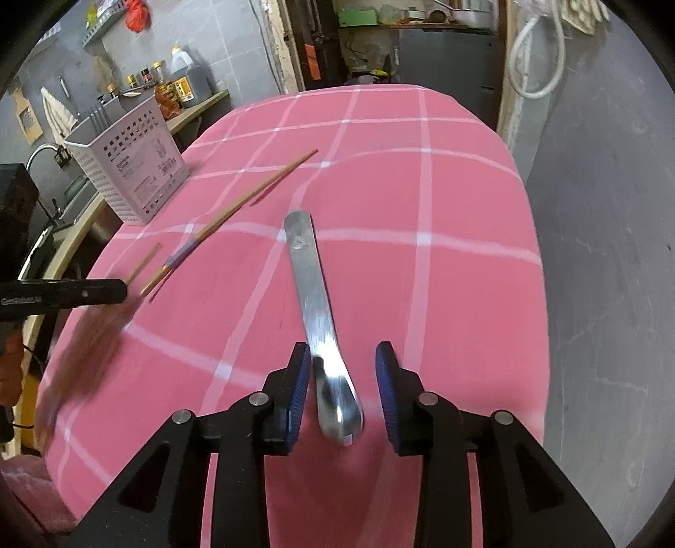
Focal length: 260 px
The metal spoon @ column 314, row 295 lies at roughly 15.3 cm from the camera.
Pixel column 132, row 393 lies at roughly 12.9 cm from the camera.
The basket @ column 135, row 169 lies at roughly 21.6 cm from the camera.
Pixel column 462, row 394 lies at roughly 11.1 cm from the camera.
Pixel column 530, row 219 lies at roughly 16.2 cm from the camera.
Pixel column 170, row 232 lies at roughly 22.2 cm from the camera.
The z-distance from the camera to pixel column 309, row 201 is 20.6 cm.
